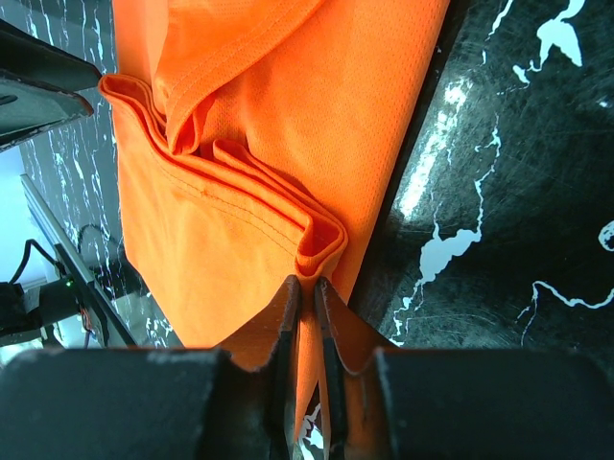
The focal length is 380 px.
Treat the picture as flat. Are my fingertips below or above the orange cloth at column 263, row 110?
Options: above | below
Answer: below
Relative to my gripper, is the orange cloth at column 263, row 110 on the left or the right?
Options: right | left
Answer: left
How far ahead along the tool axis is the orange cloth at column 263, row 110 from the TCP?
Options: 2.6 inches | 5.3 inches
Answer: 2.6 inches
